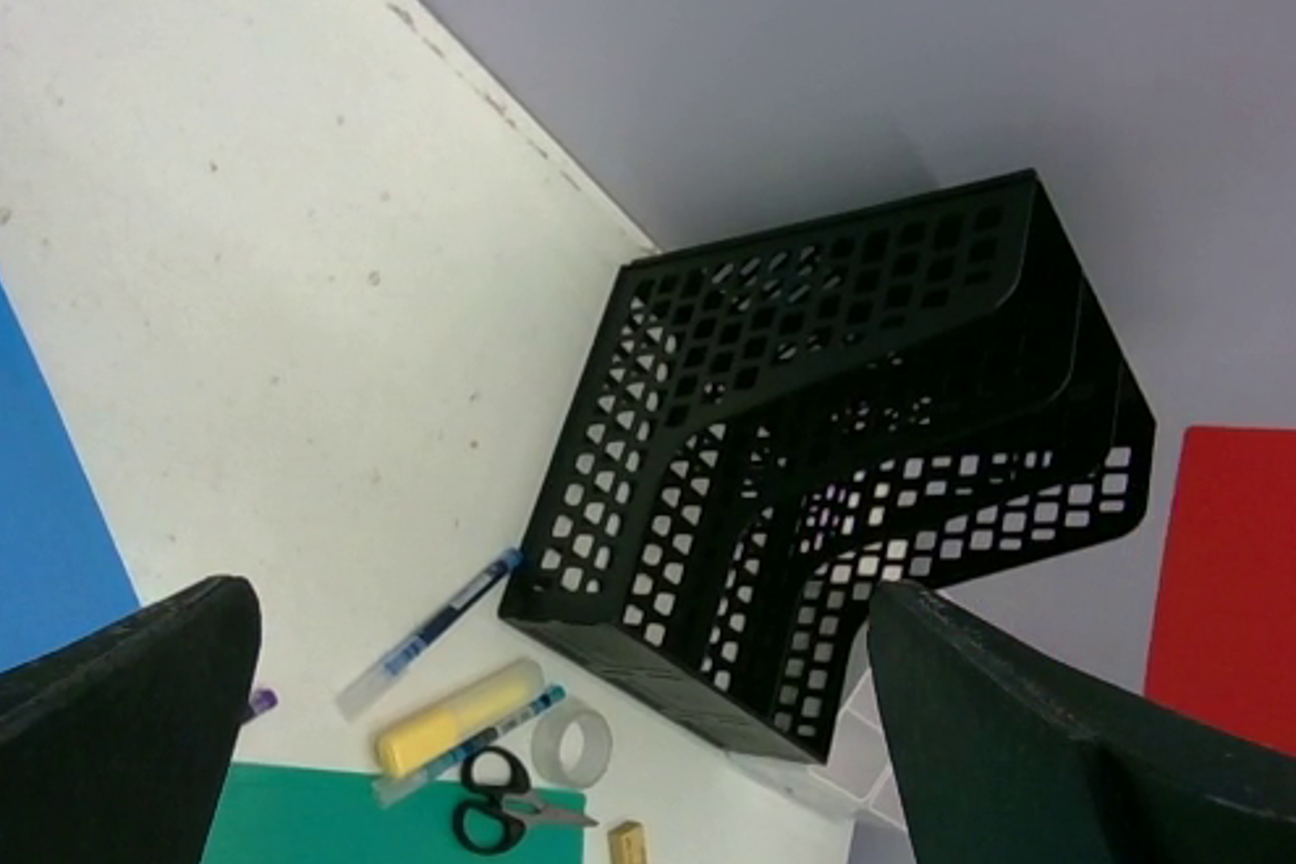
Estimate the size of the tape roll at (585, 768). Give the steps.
Actual span ≈ 4.9 cm
Edge pixels: (559, 784), (586, 704)
Apparent span = sqrt((586 - 559)^2 + (784 - 704)^2) = 84 px
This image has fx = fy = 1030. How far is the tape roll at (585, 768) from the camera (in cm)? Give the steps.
Depth = focal length * actual span / apparent span = 1030 * 4.9 / 84 = 60.1 cm
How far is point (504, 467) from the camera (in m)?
0.60
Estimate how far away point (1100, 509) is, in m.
0.66
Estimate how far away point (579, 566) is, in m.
0.57
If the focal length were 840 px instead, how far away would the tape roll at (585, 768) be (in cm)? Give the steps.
Depth = focal length * actual span / apparent span = 840 * 4.9 / 84 = 49.0 cm
